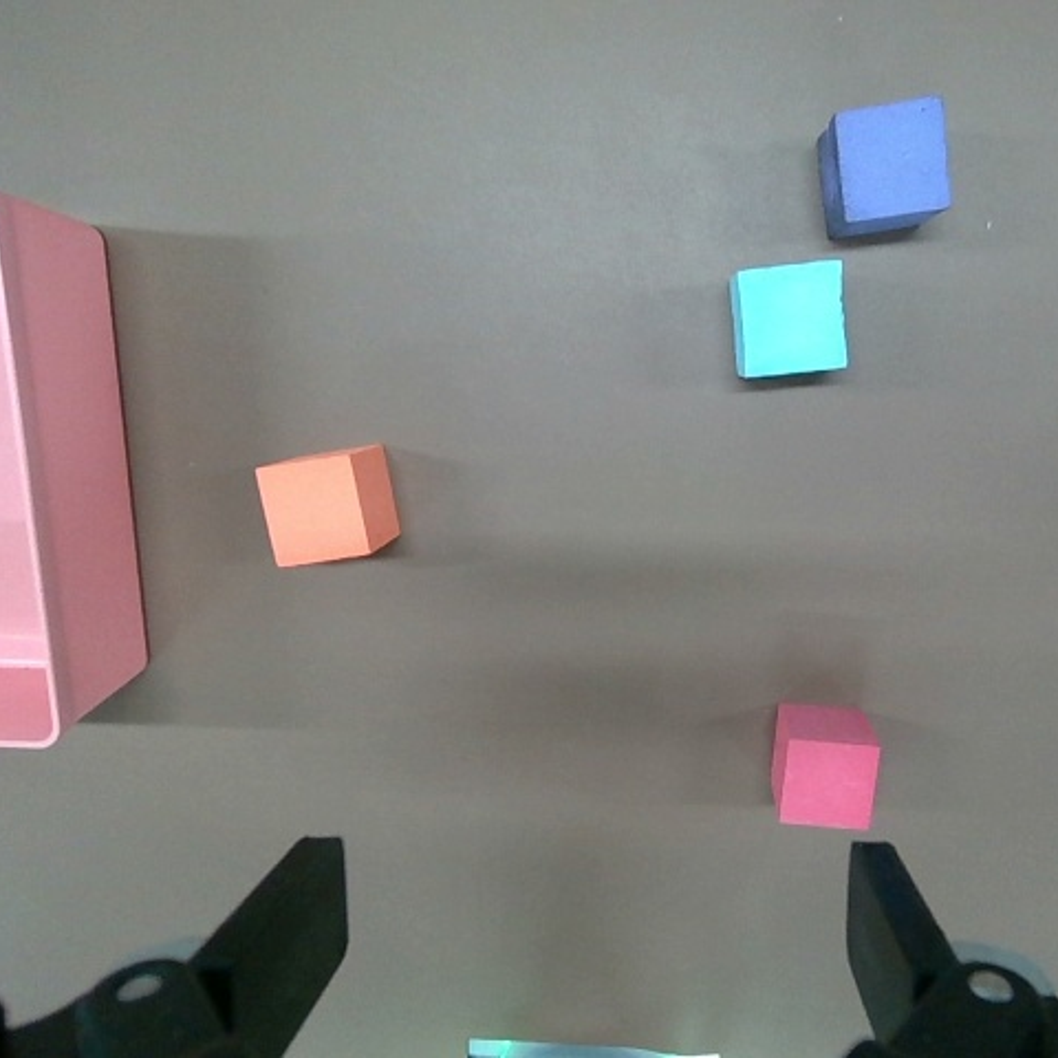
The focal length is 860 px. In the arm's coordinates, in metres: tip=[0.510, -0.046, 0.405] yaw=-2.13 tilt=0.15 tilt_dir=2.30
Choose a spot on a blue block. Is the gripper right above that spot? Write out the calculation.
Blue block: at (884, 181)
Spot straight below the gripper: (664, 491)
Gap right in the picture ~ 0.124 m
Gap up in the picture ~ 0.180 m
Picture right, in the arm's axes = (cos(yaw), sin(yaw)) = (cos(-2.13), sin(-2.13)) = (-0.531, -0.848)
Picture up, in the arm's axes = (-sin(yaw), cos(yaw)) = (0.848, -0.531)
Move = gap right * picture right + gap up * picture up = 0.124 * (-0.531, -0.848) + 0.180 * (0.848, -0.531) = (0.087, -0.201) m
Goal = tip + move = (0.510, -0.046) + (0.087, -0.201) = (0.597, -0.247) m
Length of the move = sqrt(0.087**2 + (-0.201)**2) = 0.219 m
Lined up (within 0.02 m)? 0.219 >= 0.02, so no
